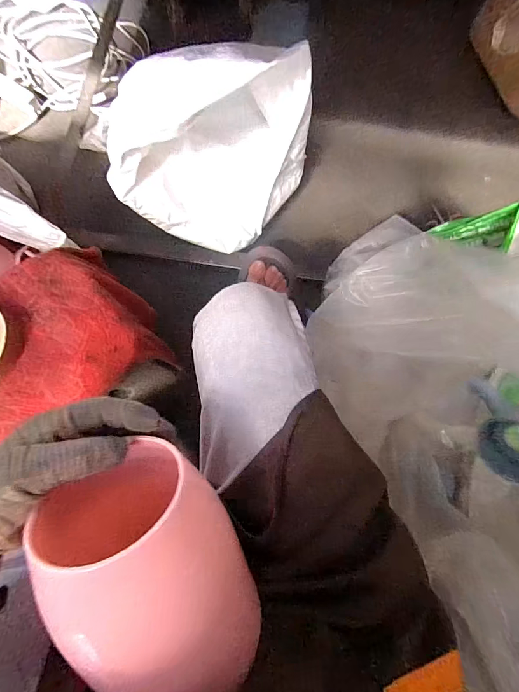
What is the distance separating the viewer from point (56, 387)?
16.75 inches

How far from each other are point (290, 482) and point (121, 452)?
14.6 cm

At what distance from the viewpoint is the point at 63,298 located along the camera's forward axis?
17.51 inches

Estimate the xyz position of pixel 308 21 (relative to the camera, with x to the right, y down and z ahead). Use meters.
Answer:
(0.129, -0.851, 0.950)

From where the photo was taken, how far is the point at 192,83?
1.829ft

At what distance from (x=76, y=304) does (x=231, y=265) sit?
39.3 centimetres

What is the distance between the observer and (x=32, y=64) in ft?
3.266

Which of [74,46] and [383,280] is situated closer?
[383,280]

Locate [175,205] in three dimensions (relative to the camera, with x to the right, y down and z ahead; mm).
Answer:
(-162, -272, 700)

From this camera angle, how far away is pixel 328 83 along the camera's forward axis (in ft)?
3.361

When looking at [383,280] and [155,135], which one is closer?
[383,280]

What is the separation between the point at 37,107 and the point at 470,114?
1.181m

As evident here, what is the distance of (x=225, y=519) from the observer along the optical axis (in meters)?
0.291

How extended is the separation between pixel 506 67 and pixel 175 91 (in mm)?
890

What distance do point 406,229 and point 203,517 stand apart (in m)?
0.588

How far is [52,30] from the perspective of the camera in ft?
3.382

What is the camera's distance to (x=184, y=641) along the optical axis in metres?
0.259

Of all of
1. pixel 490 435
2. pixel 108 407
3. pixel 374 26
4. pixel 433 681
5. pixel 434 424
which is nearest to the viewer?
pixel 108 407

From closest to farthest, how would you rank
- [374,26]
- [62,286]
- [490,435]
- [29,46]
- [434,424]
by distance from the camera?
[62,286] < [490,435] < [434,424] < [374,26] < [29,46]

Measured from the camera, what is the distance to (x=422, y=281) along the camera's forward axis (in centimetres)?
48.4

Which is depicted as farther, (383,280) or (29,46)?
(29,46)

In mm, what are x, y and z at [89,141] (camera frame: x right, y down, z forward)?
(-375, -451, 798)

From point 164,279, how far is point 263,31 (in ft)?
2.453
